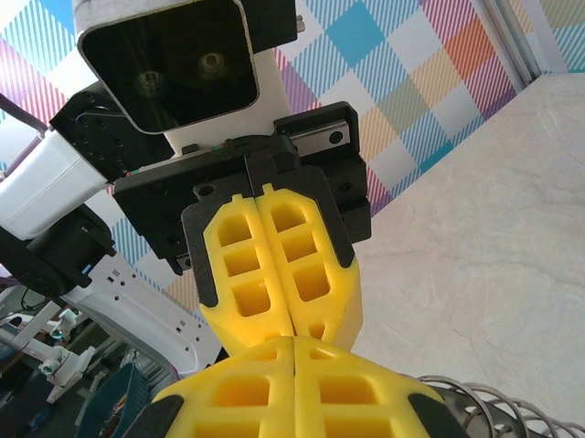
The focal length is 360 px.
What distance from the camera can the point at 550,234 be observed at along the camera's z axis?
17.48 inches

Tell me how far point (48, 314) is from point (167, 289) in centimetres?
29.1

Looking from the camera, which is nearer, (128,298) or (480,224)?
(128,298)

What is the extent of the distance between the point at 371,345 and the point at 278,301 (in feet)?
1.48

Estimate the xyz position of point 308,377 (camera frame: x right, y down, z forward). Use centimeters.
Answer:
(0.4, 3.1, 7.0)

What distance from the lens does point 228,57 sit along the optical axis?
10.6 centimetres

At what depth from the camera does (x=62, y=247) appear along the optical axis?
15.37 inches

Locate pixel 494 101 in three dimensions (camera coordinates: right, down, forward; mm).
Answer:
(451, -260, 781)

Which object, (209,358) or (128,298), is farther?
(209,358)

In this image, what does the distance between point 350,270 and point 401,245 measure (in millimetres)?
542

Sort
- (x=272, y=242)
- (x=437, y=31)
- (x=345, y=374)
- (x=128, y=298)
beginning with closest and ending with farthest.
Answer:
(x=345, y=374), (x=272, y=242), (x=128, y=298), (x=437, y=31)

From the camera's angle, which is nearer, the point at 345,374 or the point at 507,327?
the point at 345,374

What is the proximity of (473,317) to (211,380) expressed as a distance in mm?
446

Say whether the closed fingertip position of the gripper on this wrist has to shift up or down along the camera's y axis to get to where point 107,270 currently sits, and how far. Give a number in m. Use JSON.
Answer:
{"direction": "down", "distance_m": 0.025}

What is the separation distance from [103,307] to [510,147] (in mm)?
671

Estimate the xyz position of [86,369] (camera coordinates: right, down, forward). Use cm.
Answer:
(-69.9, 51.7, 123.3)

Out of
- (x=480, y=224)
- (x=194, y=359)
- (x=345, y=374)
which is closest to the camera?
(x=345, y=374)

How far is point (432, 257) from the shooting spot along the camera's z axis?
0.55 meters

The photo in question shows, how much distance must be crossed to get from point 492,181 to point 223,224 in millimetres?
587

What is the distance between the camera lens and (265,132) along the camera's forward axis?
0.16 meters

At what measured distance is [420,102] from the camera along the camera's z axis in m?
0.75

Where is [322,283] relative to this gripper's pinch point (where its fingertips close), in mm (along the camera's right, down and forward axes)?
(9, -15, 21)

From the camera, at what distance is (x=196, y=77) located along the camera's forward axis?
10.9 cm

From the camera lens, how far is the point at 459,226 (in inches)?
22.09

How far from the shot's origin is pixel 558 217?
455 mm

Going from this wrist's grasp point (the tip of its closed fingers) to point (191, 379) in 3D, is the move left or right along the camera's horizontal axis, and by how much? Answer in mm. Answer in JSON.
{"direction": "left", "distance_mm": 20}

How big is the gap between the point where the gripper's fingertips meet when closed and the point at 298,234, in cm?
3.9
